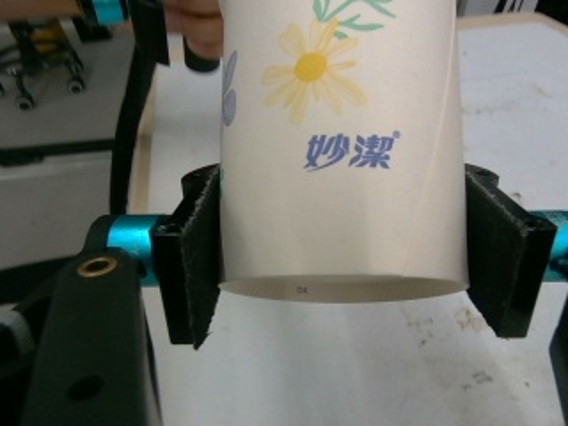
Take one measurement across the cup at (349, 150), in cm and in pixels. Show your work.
Real size: about 5.3 cm
Opposite edges: (222, 150), (460, 150)
Size in pixels = 460 - 222 = 238 px
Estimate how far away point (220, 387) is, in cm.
18.4
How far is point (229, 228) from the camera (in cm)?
8.6
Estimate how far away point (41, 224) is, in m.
1.147
